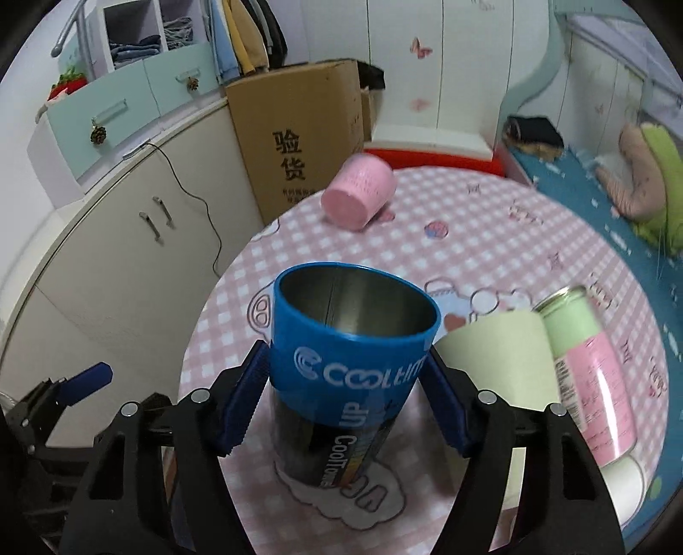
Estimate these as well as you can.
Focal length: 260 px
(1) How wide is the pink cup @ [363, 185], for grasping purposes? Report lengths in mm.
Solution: Maybe 58 mm.
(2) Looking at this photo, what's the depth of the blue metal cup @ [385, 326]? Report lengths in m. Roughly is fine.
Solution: Around 0.12 m.
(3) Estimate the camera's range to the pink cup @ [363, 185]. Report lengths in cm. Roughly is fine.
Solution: Approximately 25 cm.
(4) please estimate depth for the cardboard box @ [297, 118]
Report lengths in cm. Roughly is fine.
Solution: 78 cm from the camera.
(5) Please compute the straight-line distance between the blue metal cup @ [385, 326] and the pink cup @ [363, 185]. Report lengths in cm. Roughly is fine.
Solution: 18 cm
